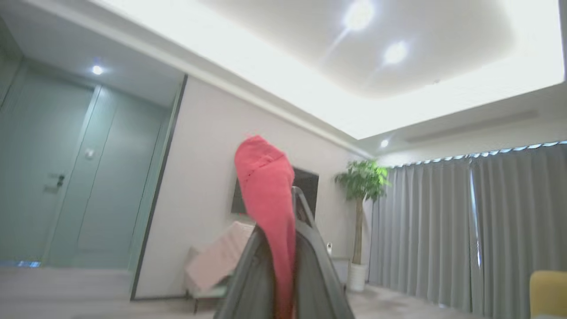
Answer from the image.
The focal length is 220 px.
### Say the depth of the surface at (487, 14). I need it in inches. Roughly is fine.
60 in or so.

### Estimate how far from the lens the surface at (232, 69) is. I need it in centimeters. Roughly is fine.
Close to 251 cm.

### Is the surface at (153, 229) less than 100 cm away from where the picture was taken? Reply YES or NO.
NO

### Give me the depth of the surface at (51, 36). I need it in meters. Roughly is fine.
2.10 m.

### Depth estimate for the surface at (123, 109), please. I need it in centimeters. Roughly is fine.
About 295 cm.

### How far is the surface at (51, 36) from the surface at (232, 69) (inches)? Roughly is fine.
Straight line: 74 in.

